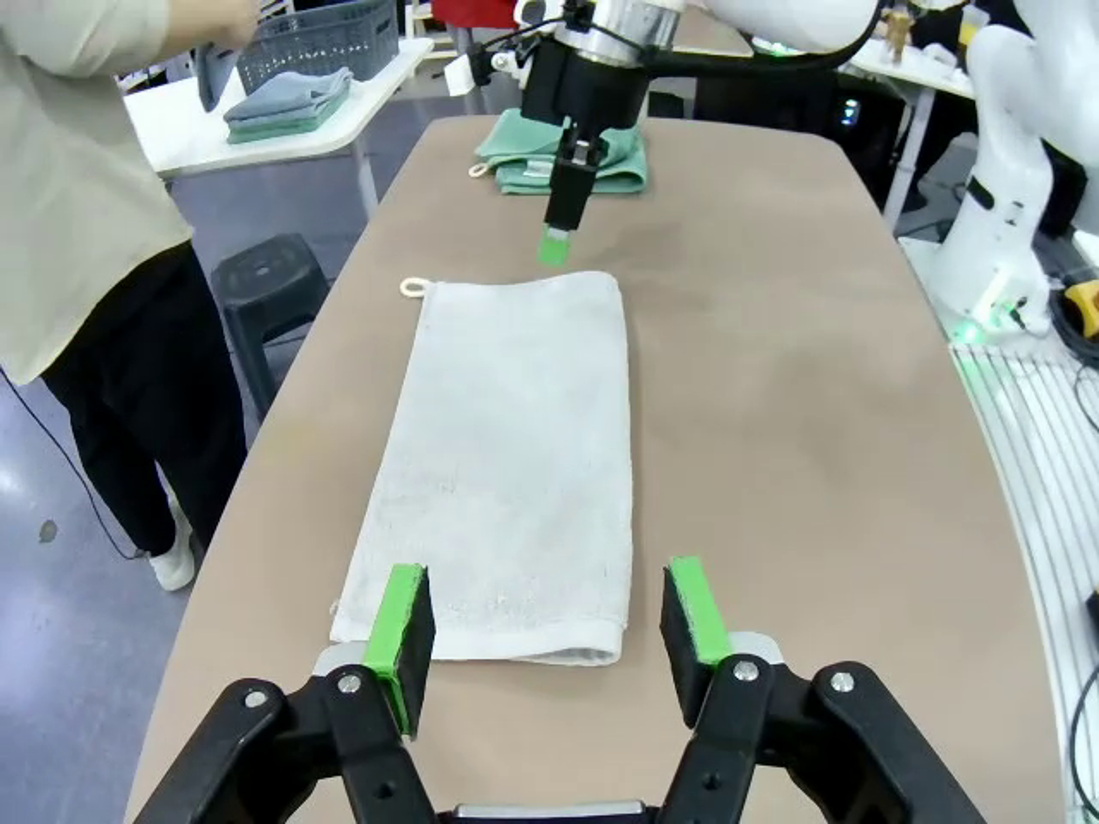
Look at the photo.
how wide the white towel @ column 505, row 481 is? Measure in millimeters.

Around 177 mm.

